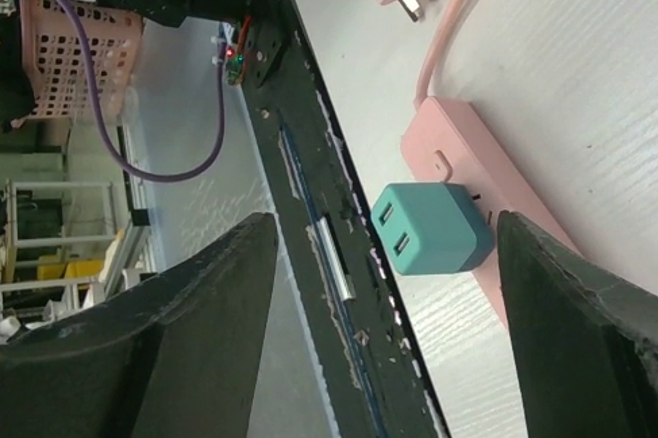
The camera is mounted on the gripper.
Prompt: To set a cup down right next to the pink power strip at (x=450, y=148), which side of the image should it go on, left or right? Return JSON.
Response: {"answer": "right"}

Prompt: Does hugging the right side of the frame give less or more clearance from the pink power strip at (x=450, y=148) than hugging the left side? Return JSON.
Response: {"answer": "less"}

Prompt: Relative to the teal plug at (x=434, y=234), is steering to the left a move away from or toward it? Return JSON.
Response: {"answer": "away from"}

